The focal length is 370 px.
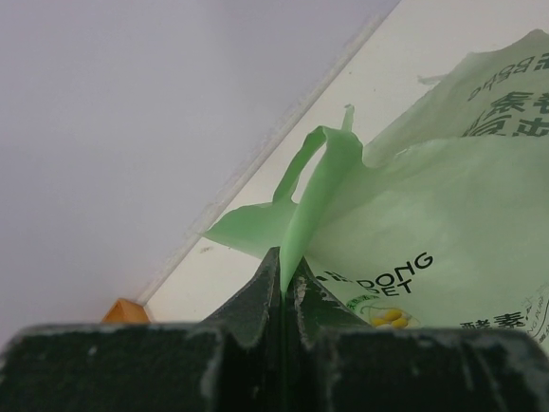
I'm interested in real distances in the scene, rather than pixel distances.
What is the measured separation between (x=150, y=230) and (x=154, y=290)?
0.121 metres

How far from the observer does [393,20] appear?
2.030 ft

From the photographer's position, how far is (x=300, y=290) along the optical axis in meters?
0.097

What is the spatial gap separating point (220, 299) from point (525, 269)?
1.539 ft

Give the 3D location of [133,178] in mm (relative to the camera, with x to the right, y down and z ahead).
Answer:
(-211, -40, 561)

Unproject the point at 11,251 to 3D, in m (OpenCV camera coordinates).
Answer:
(-0.365, 0.063, 0.525)

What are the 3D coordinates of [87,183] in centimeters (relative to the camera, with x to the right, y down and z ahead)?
(-26.4, -3.2, 53.3)

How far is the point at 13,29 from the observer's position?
1.390ft

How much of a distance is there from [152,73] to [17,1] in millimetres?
155

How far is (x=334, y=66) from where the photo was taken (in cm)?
63.7

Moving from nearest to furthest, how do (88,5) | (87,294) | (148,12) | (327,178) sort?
(327,178) → (88,5) → (148,12) → (87,294)

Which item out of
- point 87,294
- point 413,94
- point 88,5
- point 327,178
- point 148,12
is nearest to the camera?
point 327,178

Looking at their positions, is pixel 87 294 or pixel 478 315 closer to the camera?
pixel 478 315

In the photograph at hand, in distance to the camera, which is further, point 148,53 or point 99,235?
point 99,235

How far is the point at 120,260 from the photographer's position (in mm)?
611

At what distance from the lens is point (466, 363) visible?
31 mm

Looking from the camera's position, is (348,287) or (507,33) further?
(507,33)

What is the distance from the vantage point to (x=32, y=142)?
18.88 inches

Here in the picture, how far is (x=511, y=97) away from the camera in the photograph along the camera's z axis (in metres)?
0.175

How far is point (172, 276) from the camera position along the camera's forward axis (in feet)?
2.150

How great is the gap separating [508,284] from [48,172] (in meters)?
0.542

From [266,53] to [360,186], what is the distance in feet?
1.635

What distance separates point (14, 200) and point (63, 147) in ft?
0.312
